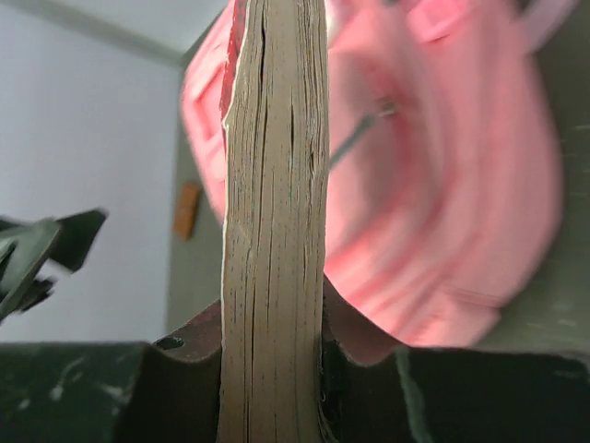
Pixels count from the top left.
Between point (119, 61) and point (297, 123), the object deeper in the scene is point (119, 61).
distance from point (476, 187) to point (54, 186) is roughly 78 centimeters
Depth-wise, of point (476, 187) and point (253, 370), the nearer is point (253, 370).
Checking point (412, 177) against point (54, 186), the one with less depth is point (412, 177).
